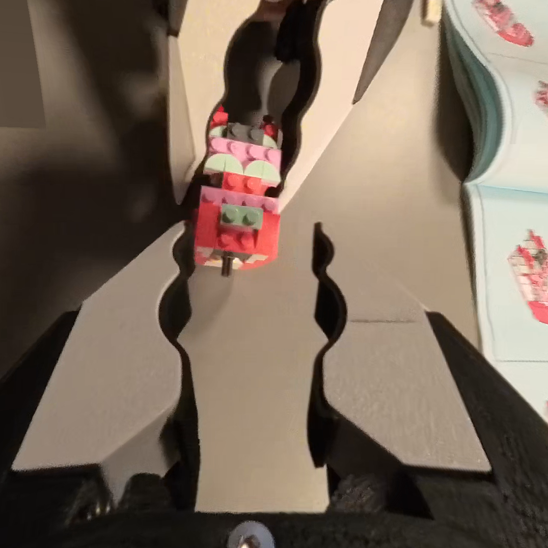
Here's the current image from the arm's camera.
nearer the camera? pixel <220, 166> or pixel <289, 447>

pixel <220, 166>

Quick one: depth of pixel <542, 15>? (Unit: mm) Number only.

290

Pixel <251, 410> closer than pixel <324, 435>?

No.

